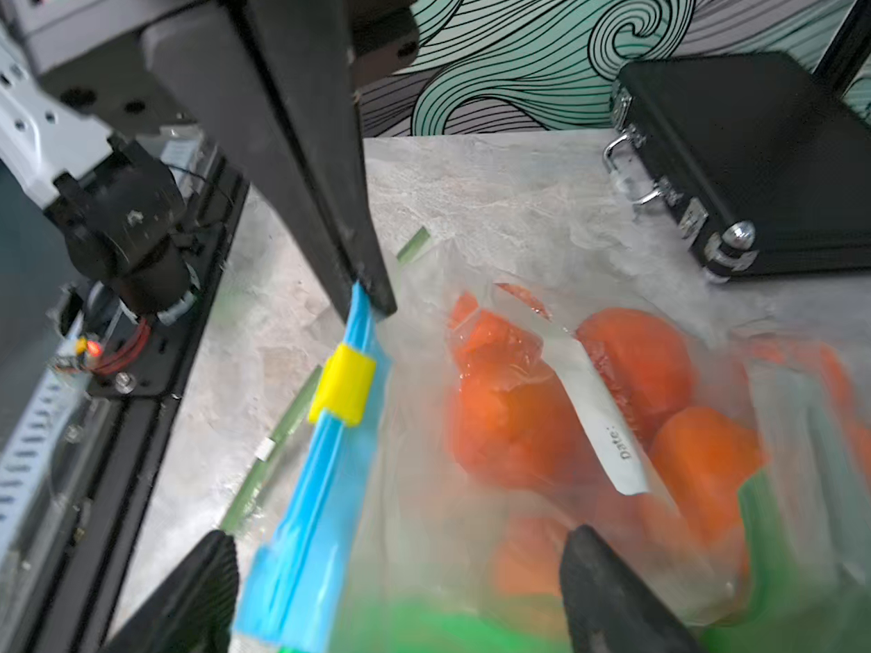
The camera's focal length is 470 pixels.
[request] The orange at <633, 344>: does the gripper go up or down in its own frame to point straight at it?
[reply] Down
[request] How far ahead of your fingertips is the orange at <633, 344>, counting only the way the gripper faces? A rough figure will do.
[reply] ~0.16 m
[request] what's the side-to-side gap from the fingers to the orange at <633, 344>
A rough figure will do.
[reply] Right: 0.14 m
